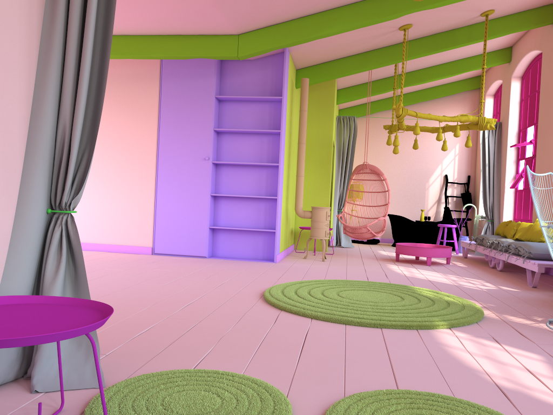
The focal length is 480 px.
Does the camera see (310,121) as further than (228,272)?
Yes

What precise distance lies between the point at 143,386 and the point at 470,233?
1089 cm

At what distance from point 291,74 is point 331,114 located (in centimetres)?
169

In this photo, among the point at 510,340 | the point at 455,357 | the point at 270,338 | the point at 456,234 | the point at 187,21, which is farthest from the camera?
the point at 456,234

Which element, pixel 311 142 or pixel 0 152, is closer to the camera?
pixel 0 152

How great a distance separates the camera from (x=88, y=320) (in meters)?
1.59

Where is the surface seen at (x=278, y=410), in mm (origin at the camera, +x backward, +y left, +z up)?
(-1889, -10, -778)

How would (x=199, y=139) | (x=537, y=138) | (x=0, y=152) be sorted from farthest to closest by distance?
(x=537, y=138)
(x=199, y=139)
(x=0, y=152)

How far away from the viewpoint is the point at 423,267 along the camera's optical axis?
23.5ft

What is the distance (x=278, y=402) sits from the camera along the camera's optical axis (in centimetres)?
197

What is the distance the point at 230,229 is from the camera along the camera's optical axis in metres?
7.11

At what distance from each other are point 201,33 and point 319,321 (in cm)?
415

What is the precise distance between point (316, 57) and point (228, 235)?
311 cm

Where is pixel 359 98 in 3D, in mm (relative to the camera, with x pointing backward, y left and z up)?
(-9831, -1702, 2347)

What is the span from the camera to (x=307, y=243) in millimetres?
7496

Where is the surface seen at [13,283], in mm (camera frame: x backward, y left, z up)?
(-2120, 1165, -311)

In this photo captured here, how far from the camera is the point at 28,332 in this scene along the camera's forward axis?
142cm

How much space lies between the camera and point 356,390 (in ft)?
7.25

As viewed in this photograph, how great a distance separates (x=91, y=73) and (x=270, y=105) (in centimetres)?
478

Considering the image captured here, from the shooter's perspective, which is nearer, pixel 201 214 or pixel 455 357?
pixel 455 357

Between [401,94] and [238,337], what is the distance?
518cm

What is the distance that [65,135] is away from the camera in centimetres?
229

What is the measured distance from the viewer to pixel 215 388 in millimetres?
2079
